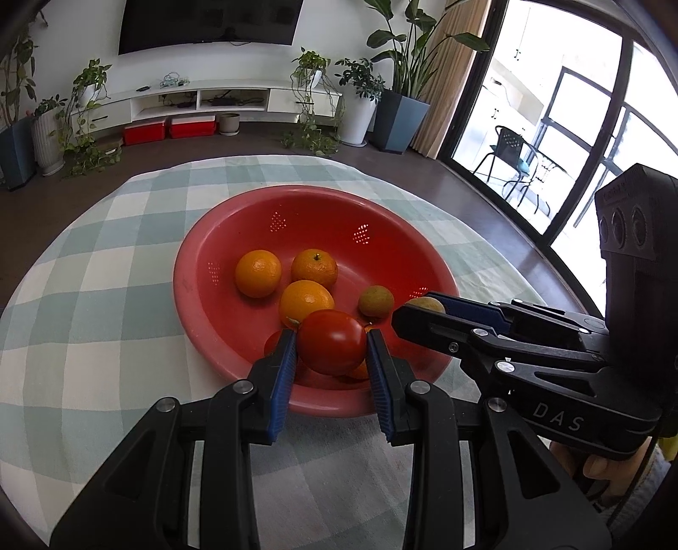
Query: The large red tomato width? [millimeters] A rough figure will do.
Result: 30
Query: I need to know which of the large red tomato and the red perforated bowl is farther from the camera.
Result: red perforated bowl
Query: How far away from the viewer does the small green-brown fruit sit? [millimeters] A rough figure will do.
Result: 199
Query: Report the depth value at the white TV shelf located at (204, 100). [millimeters] A rough figure will do.
Result: 1458
Query: what is distance between the red perforated bowl located at (199, 296) and the small green-brown fruit located at (376, 301)
[millimeters] A rough figure will do.
Result: 127
